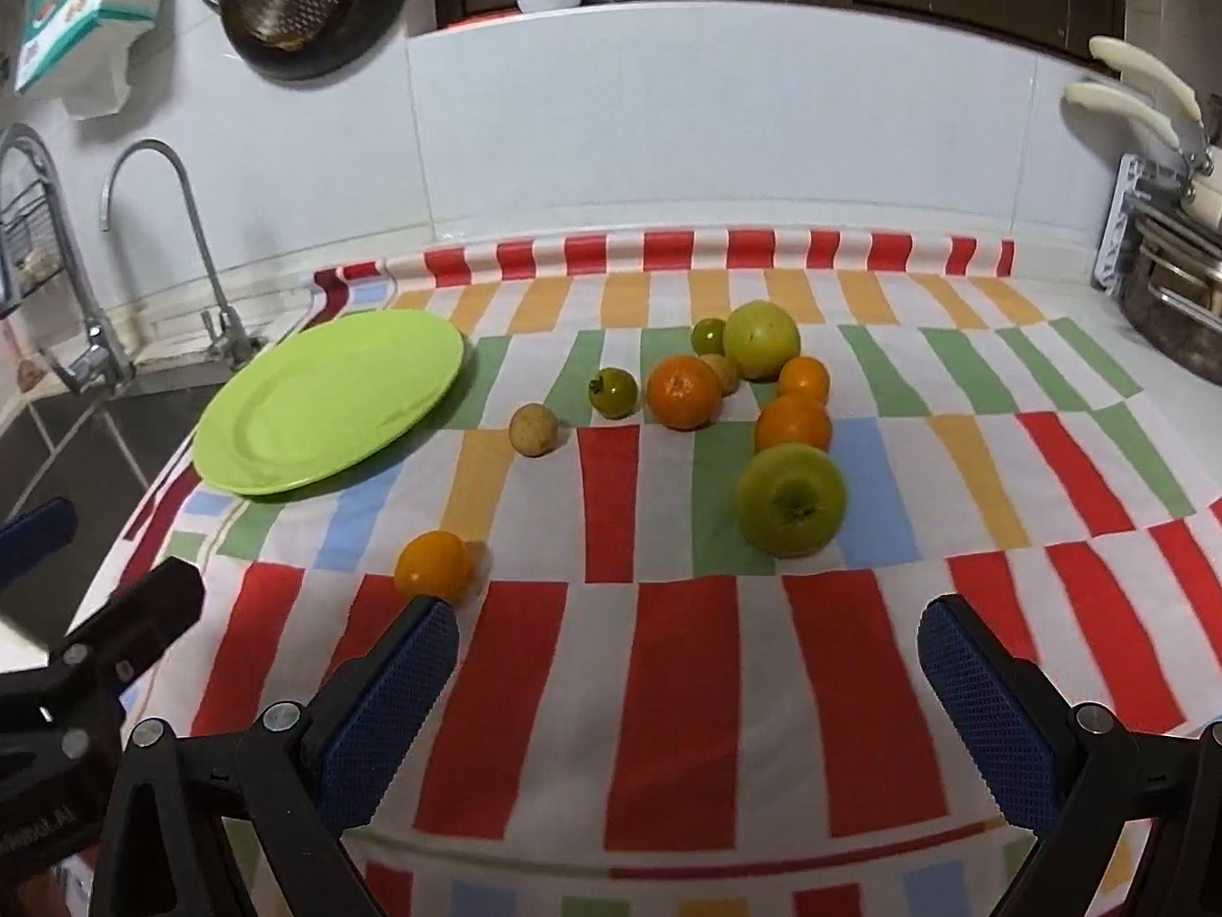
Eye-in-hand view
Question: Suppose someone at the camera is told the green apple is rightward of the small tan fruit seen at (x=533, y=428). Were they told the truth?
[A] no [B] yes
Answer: B

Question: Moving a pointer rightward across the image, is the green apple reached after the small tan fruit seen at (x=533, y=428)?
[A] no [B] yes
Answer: B

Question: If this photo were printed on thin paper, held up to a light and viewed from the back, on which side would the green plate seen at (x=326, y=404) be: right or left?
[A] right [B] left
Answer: A

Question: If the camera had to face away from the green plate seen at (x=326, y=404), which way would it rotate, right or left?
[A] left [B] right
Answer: B

